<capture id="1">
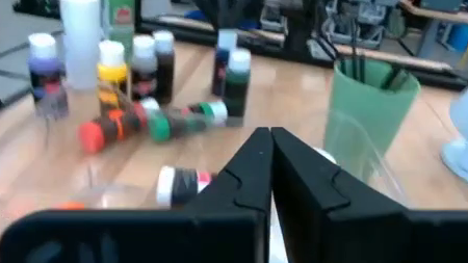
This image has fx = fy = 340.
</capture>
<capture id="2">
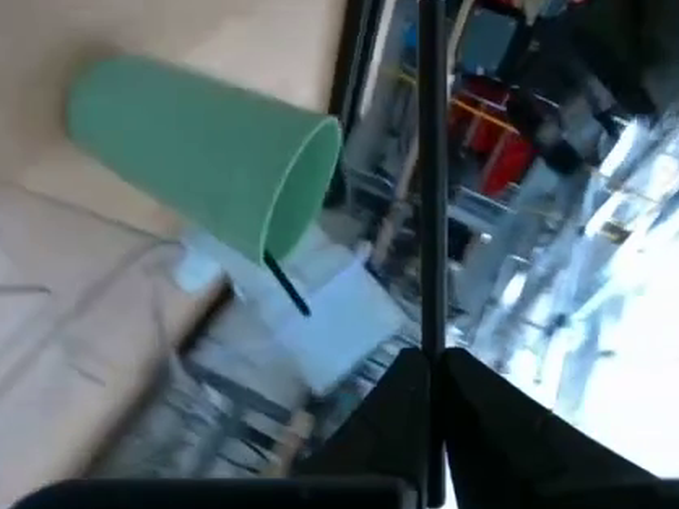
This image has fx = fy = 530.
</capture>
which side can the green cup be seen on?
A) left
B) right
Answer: A
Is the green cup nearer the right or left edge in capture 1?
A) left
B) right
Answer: B
